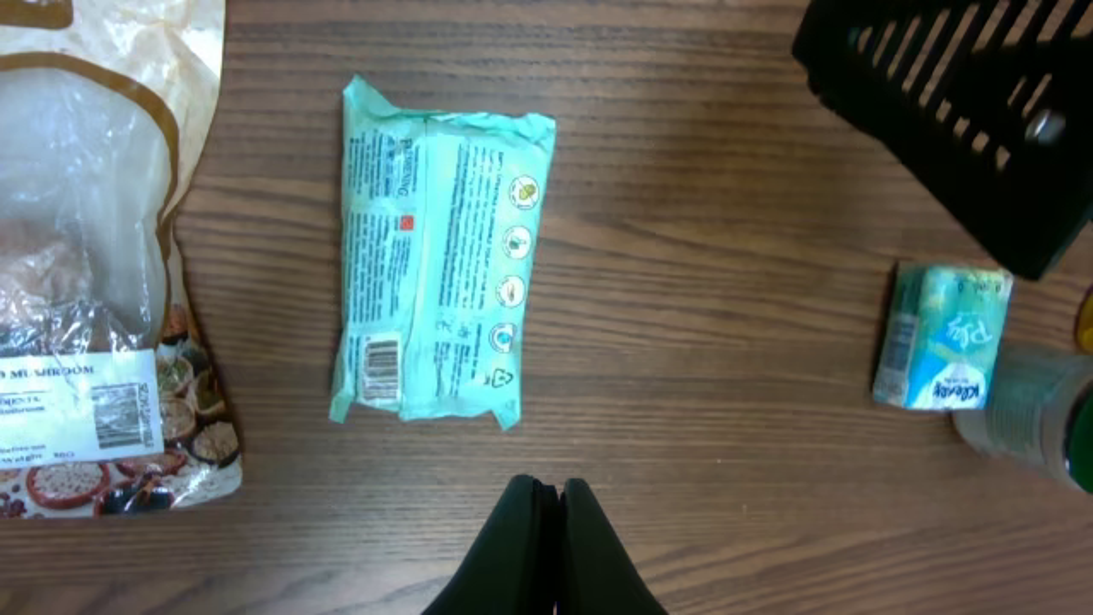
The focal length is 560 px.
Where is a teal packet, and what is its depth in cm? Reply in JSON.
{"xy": [446, 171], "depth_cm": 20.3}
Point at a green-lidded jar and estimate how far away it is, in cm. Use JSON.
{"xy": [1034, 424], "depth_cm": 27.7}
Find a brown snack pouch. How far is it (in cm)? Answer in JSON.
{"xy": [120, 441], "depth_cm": 18.4}
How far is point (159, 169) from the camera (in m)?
0.186
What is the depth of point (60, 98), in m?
0.175
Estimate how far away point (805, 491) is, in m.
0.305
